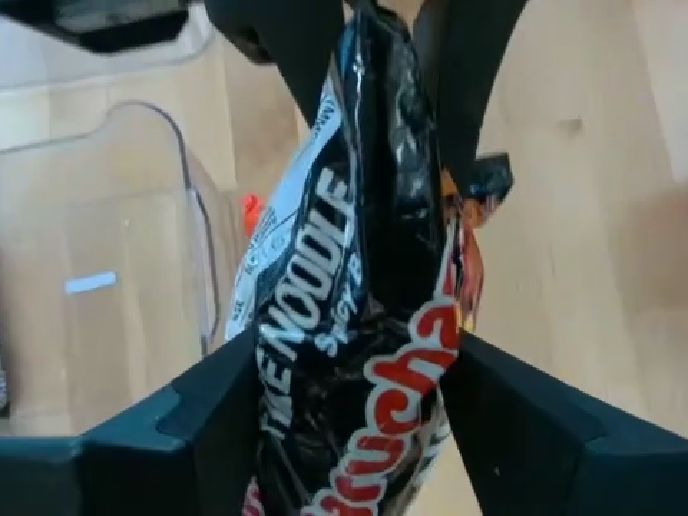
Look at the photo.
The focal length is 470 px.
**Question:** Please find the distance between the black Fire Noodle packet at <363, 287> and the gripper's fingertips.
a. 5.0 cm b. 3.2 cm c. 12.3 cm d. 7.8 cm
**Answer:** b. 3.2 cm

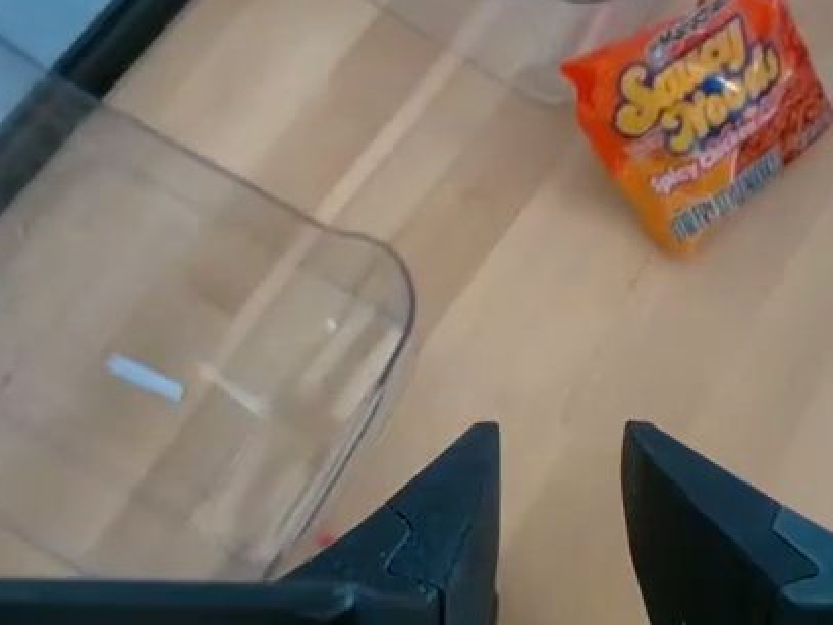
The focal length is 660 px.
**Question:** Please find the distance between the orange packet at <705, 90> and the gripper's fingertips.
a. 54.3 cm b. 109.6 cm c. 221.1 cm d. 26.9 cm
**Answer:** d. 26.9 cm

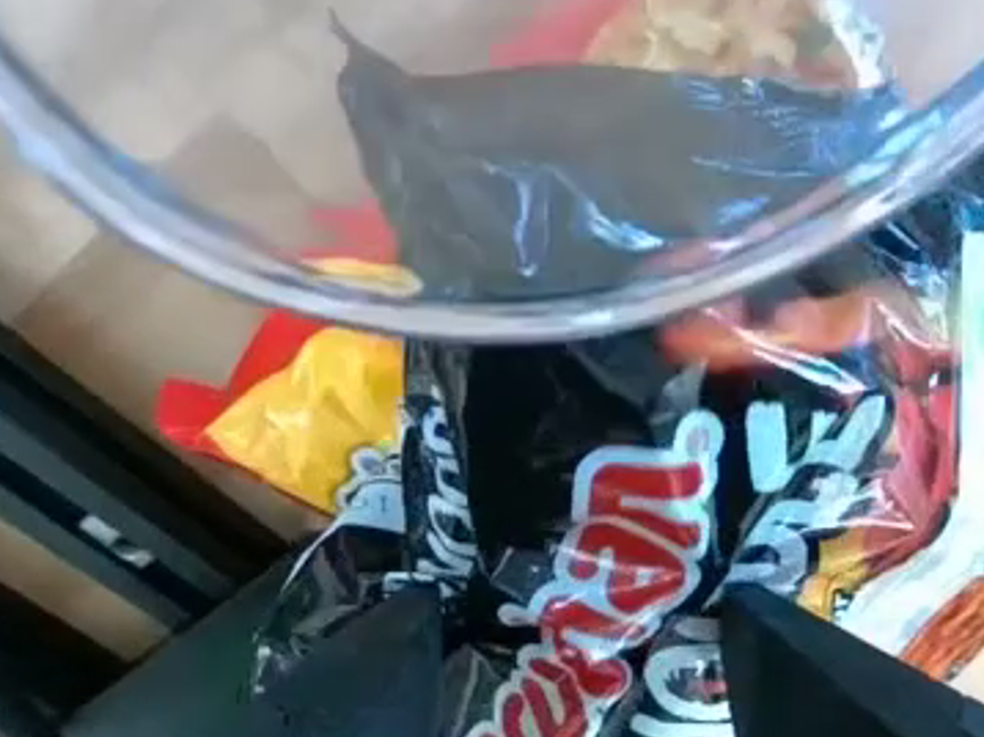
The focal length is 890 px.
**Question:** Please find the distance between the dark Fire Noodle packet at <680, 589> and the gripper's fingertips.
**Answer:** 1.4 cm.

